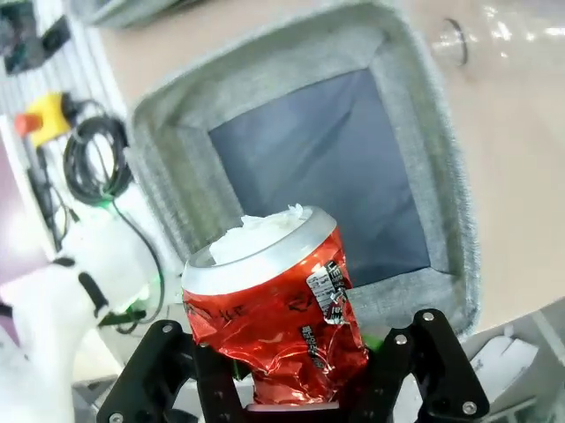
Does the gap between the lens and point column 412, row 107 exceed 17 cm?

yes

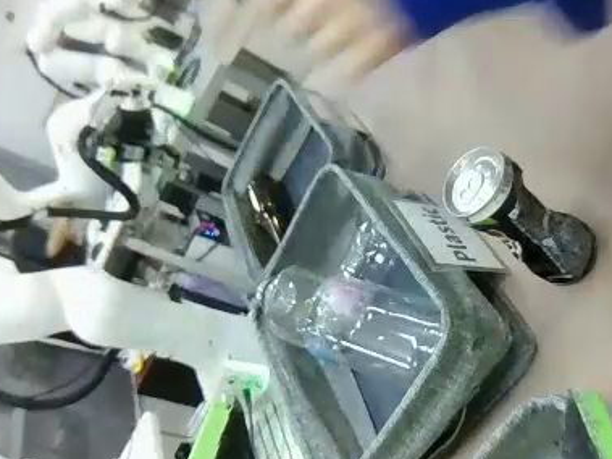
Does the gap between the lens and point column 239, row 50 exceed 300 cm?

no

